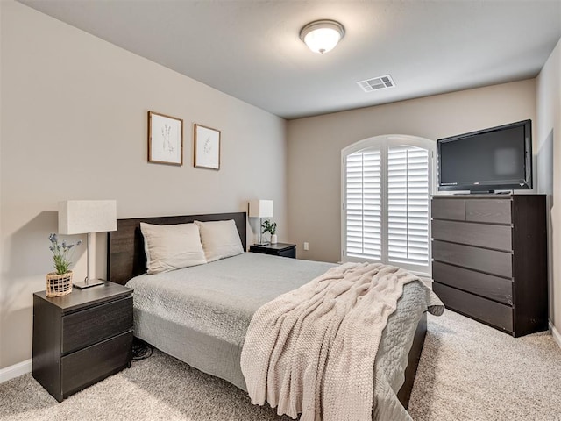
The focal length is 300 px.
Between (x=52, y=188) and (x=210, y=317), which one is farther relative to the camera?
(x=52, y=188)

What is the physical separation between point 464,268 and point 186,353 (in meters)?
2.80

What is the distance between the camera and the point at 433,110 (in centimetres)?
391

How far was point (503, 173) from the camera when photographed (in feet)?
9.69

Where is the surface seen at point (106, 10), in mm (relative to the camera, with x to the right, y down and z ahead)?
(-1275, -1461, 2176)

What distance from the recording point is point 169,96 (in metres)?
3.14

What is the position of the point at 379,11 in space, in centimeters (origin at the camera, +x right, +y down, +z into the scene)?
(72, -144, 216)

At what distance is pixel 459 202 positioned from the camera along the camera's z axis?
124 inches

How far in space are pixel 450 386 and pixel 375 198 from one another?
2.73m

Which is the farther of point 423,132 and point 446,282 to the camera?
point 423,132

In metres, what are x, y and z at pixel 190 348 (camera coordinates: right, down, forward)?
(-0.61, 0.93, 2.00)

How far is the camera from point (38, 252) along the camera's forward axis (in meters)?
2.21

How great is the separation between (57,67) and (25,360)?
2.21 m

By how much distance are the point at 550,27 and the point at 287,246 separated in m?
3.40

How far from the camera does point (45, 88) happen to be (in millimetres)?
2248

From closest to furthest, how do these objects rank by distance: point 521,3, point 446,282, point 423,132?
point 521,3 → point 446,282 → point 423,132

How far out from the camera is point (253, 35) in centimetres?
247

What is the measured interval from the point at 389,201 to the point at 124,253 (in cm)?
338

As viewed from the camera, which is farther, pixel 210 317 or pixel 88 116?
pixel 88 116

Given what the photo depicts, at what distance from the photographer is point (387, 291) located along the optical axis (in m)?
1.96

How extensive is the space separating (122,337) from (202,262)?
93cm

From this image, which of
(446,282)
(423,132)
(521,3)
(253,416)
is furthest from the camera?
(423,132)

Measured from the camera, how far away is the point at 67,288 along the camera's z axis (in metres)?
2.12
